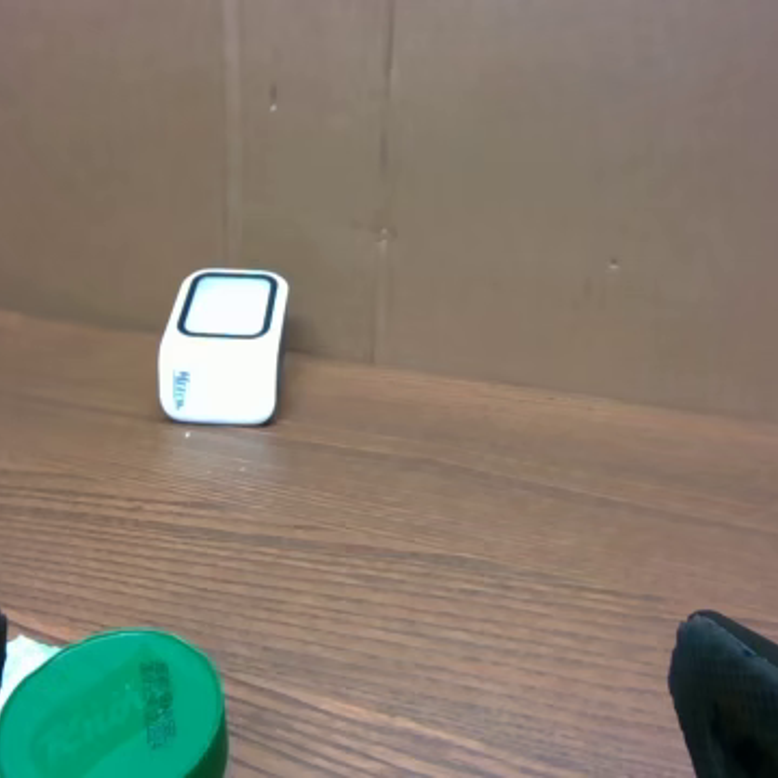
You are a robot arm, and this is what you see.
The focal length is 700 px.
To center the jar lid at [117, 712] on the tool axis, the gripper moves 6.6 centimetres left and 10.3 centimetres down.
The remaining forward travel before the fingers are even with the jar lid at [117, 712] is 7.6 centimetres.
